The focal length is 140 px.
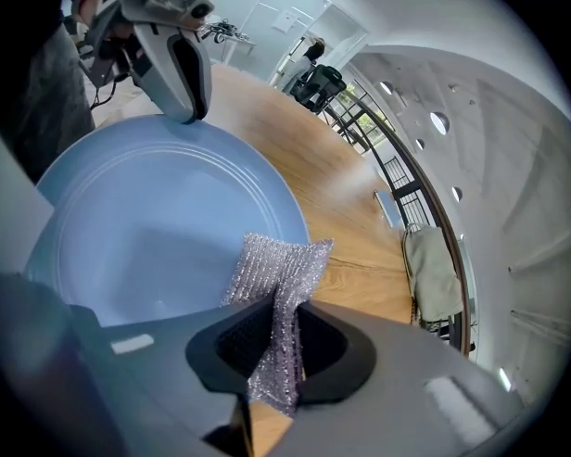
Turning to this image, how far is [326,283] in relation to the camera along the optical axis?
0.562 feet

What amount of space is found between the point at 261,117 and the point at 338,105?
211.47 inches

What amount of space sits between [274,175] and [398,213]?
0.700 m

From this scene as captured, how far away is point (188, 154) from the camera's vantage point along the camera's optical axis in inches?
4.45

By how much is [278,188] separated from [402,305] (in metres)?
0.474

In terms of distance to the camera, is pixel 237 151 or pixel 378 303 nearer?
pixel 237 151

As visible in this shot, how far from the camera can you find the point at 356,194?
0.330 metres

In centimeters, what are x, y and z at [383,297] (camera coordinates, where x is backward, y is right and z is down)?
(-24.9, 21.3, 14.8)

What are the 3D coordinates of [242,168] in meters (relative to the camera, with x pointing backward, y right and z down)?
(-0.136, -0.045, -0.063)

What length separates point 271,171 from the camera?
138mm

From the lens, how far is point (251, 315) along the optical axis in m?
0.077

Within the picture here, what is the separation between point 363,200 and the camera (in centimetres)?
34.7

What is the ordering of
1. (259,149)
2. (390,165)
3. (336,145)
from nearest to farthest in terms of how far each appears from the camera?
(259,149), (336,145), (390,165)

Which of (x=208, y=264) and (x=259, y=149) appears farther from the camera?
(x=259, y=149)

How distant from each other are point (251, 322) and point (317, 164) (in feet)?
0.933

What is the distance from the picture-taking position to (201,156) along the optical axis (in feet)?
0.393

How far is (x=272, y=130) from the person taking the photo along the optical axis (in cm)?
23.0

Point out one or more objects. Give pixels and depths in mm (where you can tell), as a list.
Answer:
- plate (143, 224)
- scrubber (277, 270): 119 mm
